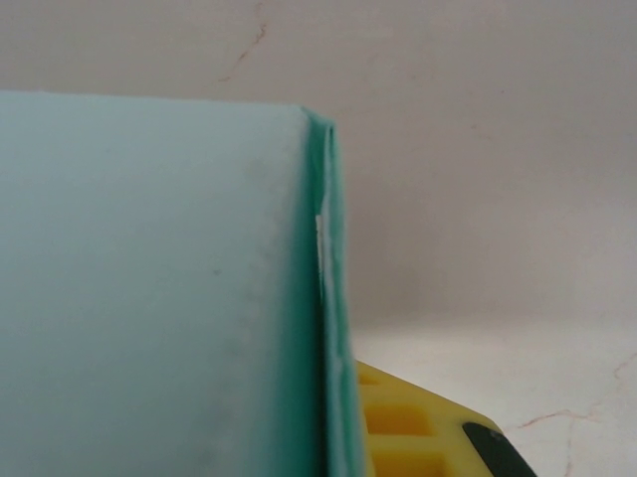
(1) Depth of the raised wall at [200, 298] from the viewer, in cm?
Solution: The camera is 12.0cm from the raised wall at [200, 298].
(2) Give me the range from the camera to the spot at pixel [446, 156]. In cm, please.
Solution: The spot at pixel [446, 156] sits about 12.4cm away.
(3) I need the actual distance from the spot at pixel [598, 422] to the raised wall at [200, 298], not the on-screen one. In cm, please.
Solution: Looks like 13.4cm.
